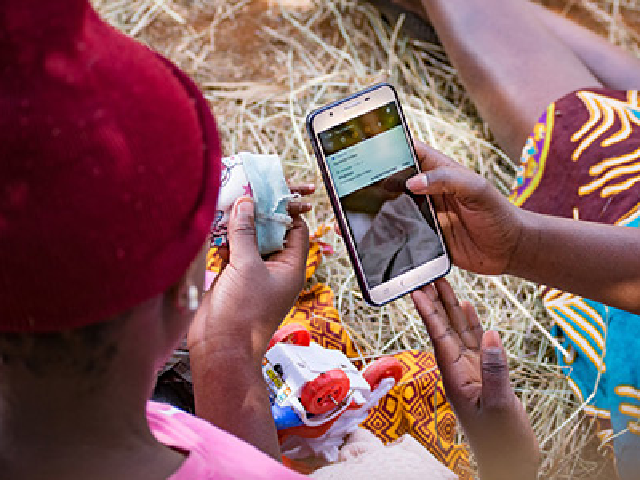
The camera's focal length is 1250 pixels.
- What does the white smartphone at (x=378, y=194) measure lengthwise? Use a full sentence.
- The longest side of the white smartphone at (x=378, y=194) is approximately 0.15 metres.
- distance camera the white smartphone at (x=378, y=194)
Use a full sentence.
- From the lens, the white smartphone at (x=378, y=194) is about 0.92 metres away.
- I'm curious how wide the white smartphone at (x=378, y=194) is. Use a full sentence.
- The real width of the white smartphone at (x=378, y=194) is roughly 0.07 metres.
